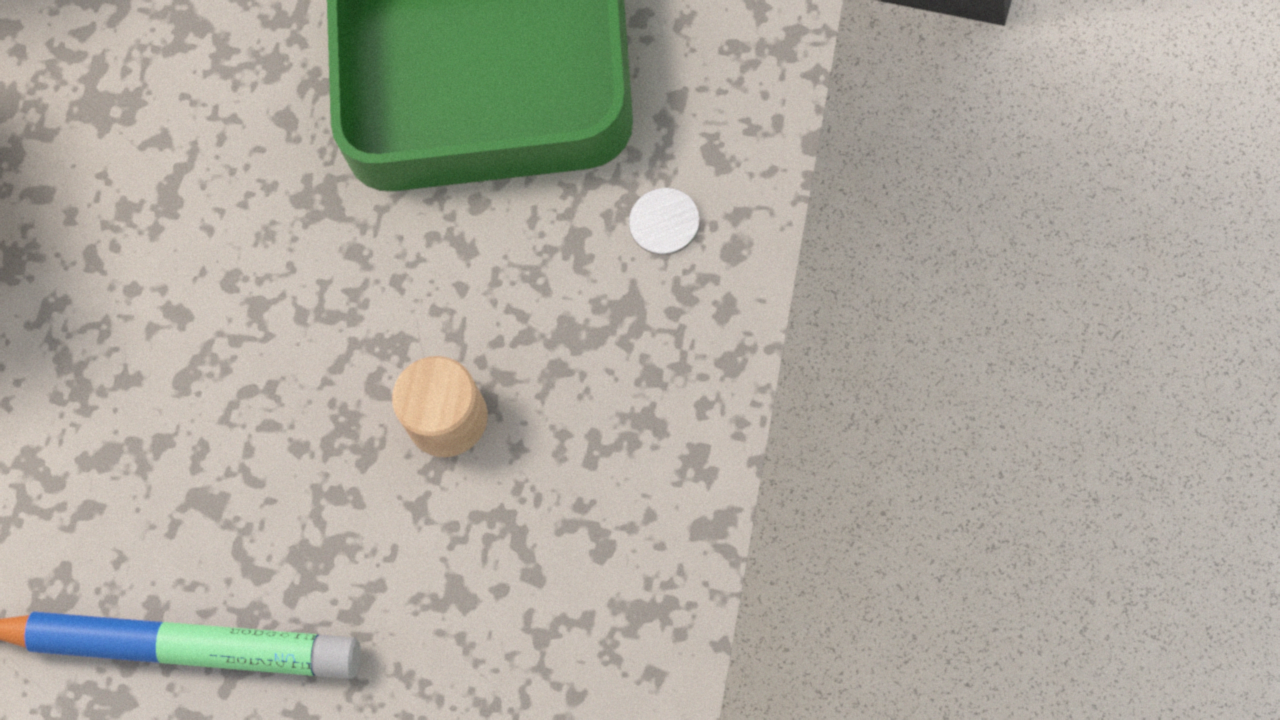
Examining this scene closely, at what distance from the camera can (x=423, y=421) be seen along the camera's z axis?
935 millimetres

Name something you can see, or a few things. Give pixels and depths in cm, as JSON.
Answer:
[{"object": "cylinder", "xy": [440, 406], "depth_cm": 93.6}]

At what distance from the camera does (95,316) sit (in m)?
0.99

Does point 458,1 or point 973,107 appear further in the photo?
point 973,107

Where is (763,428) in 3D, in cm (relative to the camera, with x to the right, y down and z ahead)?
(4.1, 2.3, 94.5)

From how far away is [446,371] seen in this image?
3.083 feet

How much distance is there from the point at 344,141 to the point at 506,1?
83mm

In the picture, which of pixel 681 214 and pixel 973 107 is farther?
pixel 973 107

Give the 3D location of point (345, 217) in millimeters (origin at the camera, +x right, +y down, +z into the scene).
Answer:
(-103, -50, 991)

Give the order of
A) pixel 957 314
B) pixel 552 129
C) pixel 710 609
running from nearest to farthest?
pixel 710 609 < pixel 552 129 < pixel 957 314

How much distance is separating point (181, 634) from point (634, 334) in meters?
0.18

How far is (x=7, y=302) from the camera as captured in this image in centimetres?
99.7

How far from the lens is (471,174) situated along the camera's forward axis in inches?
38.71

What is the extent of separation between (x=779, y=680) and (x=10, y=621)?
0.81 meters

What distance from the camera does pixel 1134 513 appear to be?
1.70 m

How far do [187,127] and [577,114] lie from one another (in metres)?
0.14

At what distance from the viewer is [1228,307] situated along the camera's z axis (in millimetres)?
1739

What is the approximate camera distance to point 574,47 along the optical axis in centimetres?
99.9
